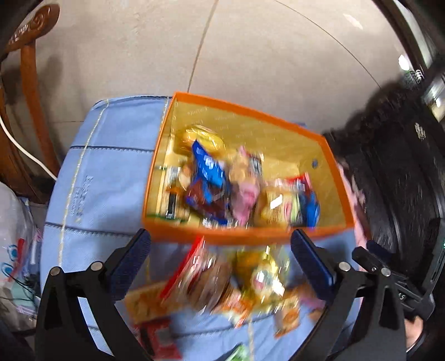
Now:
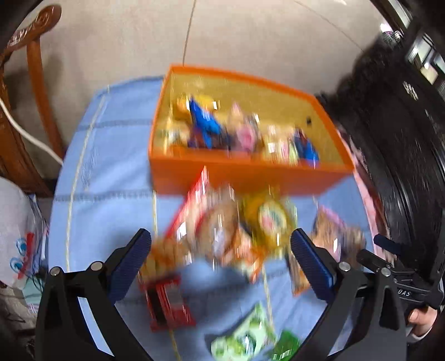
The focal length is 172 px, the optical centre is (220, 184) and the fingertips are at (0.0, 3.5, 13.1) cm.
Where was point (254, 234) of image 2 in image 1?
[244, 289]
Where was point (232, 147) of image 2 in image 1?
[233, 199]
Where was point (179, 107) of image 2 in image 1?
[180, 138]
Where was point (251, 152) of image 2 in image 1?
[251, 210]
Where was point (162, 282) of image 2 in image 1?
[152, 326]
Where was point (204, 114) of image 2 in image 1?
[207, 159]
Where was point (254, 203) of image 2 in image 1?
[248, 261]
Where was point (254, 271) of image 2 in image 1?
[241, 318]
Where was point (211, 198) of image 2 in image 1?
[206, 262]
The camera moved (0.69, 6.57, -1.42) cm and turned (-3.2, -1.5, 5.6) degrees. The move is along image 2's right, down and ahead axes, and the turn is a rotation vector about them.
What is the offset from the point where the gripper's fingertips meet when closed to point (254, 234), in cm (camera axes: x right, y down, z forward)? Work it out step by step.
Same point in image 1: (244, 289)
Lens distortion: too large to triangulate
Estimated depth ≈ 23.2 cm
Right of the camera ≈ 4.8 cm
Down from the camera ≈ 7.0 cm
Offset = (right, down, depth) - fingertips = (4.8, 7.0, 23.2) - (0.0, 3.5, 13.1) = (4.8, 3.5, 10.1) cm
Between the fingers? no
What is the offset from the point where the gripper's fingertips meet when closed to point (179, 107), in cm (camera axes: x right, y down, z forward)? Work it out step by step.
Same point in image 1: (180, 138)
Lens distortion: too large to triangulate
Estimated depth ≈ 30.3 cm
Right of the camera ≈ -8.0 cm
Down from the camera ≈ -15.0 cm
Offset = (right, down, depth) - fingertips = (-8.0, -15.0, 30.3) - (0.0, 3.5, 13.1) = (-8.0, -18.5, 17.2) cm
Between the fingers? no
